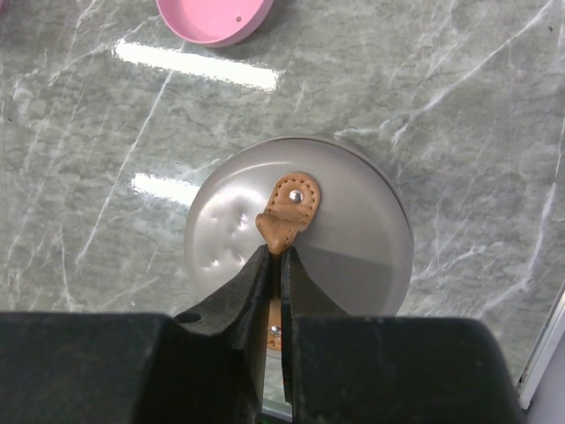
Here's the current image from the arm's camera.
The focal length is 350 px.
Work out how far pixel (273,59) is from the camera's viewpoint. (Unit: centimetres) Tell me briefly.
Approximately 31.6 centimeters.

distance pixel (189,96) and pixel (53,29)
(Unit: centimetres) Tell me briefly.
Estimated: 15.8 centimeters.

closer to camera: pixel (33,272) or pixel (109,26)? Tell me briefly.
Pixel (109,26), I think.

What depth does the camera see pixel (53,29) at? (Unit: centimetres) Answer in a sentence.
I'd say 34.7 centimeters.

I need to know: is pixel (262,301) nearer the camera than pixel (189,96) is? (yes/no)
Yes

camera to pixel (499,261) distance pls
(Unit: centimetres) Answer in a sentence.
It's about 32.2 centimeters away.

